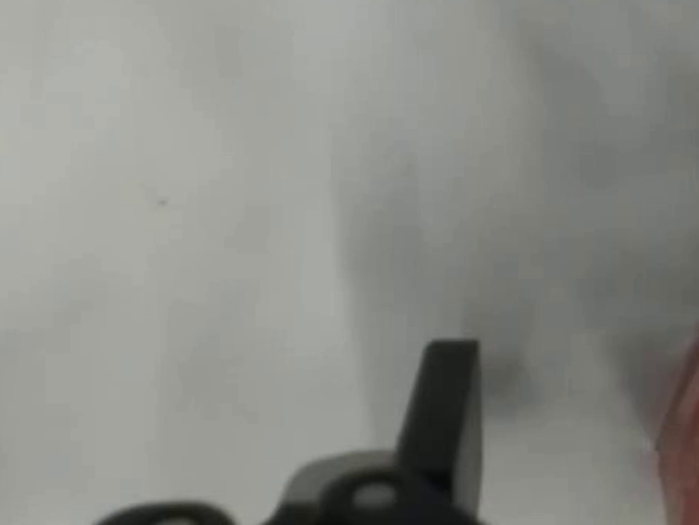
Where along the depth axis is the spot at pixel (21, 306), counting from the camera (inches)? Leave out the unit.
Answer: 7.6
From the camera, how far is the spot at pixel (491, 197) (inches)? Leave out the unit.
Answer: 6.9
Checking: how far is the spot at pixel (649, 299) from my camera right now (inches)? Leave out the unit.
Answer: 6.9
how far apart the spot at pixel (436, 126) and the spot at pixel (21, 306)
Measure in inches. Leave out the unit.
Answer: 2.8
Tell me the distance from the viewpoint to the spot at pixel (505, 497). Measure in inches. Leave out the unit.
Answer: 7.4
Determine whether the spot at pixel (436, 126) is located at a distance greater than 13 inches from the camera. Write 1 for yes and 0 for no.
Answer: 0
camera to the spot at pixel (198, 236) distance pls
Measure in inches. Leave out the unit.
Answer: 7.3
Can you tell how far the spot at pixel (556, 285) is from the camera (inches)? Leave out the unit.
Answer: 7.0
